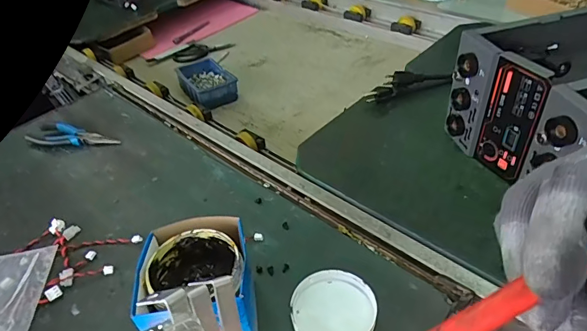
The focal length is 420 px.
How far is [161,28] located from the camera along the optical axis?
1251mm

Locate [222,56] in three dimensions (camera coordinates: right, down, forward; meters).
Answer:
(-0.181, -0.279, 1.074)

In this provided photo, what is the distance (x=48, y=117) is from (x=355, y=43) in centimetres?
71.0

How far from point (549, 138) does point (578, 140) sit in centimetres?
2.8

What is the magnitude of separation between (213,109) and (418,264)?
55.3 centimetres

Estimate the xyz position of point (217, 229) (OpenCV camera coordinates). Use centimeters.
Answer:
(-7.4, 6.2, 40.9)

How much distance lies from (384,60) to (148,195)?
624mm

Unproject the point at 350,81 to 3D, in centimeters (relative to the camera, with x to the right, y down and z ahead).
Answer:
(12.7, -18.7, 93.9)

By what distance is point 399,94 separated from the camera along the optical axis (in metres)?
0.703

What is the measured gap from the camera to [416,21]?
0.993m

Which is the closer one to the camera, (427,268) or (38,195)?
(427,268)

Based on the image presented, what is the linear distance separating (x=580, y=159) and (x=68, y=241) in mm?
567

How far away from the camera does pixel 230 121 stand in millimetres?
842

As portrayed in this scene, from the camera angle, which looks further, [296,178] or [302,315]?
[296,178]

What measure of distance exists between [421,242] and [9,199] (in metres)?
0.585

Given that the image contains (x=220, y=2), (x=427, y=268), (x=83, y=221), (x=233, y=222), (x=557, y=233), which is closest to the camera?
(x=557, y=233)

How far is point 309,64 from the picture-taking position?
103.1 centimetres

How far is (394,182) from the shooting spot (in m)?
0.566

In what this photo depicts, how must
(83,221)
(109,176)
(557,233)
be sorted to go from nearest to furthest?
(557,233), (83,221), (109,176)

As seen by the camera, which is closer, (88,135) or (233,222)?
(233,222)

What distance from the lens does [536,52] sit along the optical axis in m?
0.522

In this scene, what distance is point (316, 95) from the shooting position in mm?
907

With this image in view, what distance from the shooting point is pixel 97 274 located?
500mm
